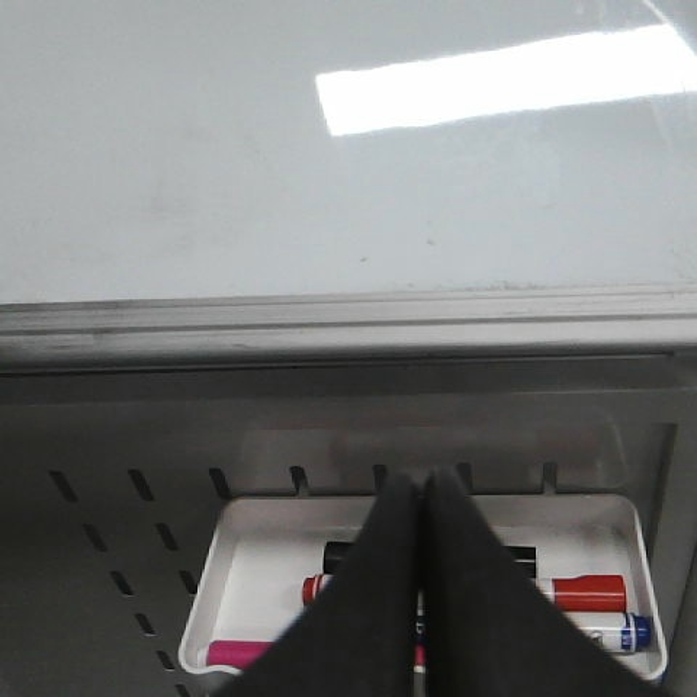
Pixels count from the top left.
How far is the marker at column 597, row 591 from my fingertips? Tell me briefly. 24 centimeters, roughly.
